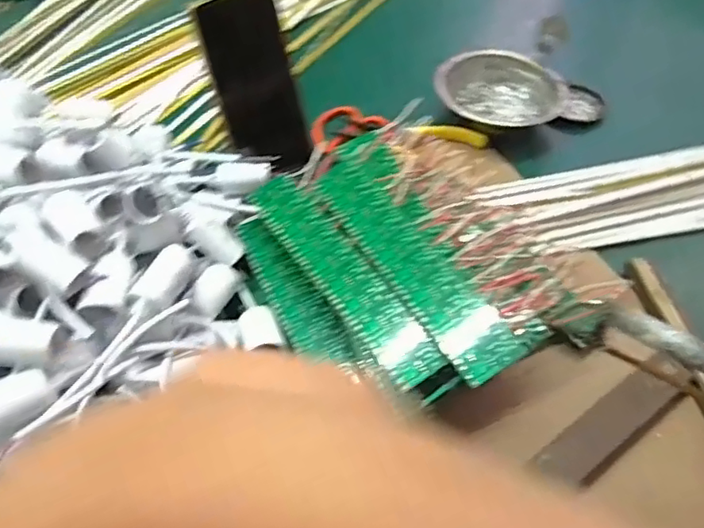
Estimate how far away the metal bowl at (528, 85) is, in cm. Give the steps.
Endpoints: (439, 99), (593, 91)
Physical size ≈ 16.4 cm
Size in the image = √((593 − 439)² + (99 − 91)²) = 154 px
Focal length ≈ 600 px
Distance = focal length × physical size / size in the image = 600 × 16.4 / 154 = 63.9 cm
